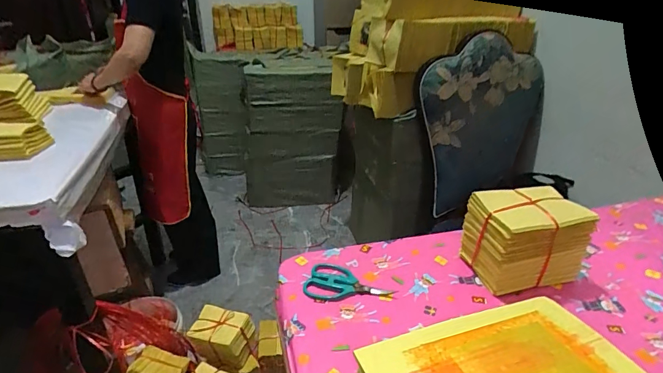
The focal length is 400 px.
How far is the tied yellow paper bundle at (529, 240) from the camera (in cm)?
68.5
